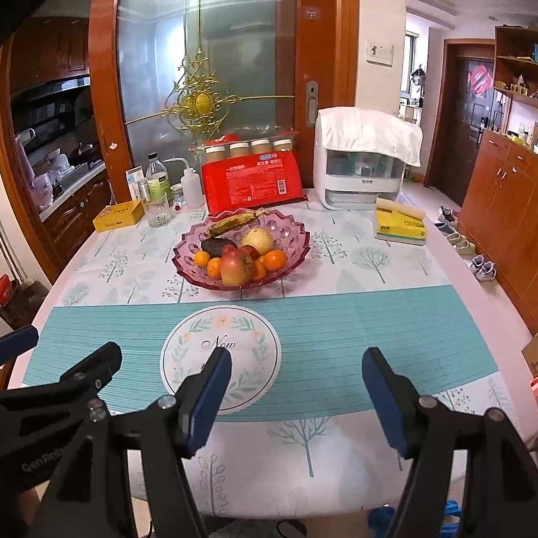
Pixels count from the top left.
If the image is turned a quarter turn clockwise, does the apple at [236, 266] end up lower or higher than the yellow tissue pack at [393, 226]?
higher
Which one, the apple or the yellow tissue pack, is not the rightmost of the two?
the apple
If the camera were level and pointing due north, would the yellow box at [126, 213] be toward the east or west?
west
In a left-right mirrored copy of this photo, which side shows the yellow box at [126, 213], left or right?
right
